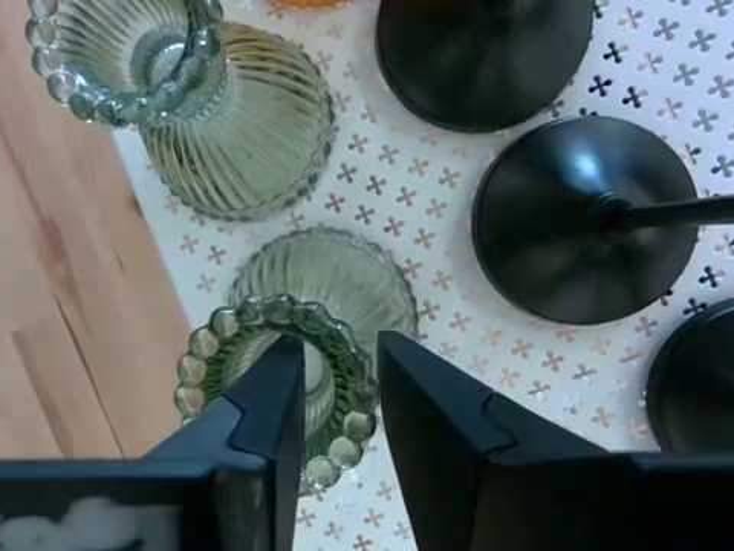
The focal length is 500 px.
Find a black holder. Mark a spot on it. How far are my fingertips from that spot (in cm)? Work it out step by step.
Where the fingertips would meet: pixel (351, 357), depth ≈ 10.9 cm
Black holder: pixel (480, 58), depth ≈ 15.5 cm
Ahead = object depth - fingertip depth = 15.5 - 10.9 = 4.6 cm
Right of the fingertips ≈ 4.5 cm
Down from the fingertips ≈ -8.6 cm
Straight-line distance = sqrt(ahead^2 + right^2 + down^2) = sqrt(4.6^2 + 4.5^2 + (-8.6)^2) = 10.7 cm
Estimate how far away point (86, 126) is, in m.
0.338
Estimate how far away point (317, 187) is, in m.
0.180
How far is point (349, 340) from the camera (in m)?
0.098
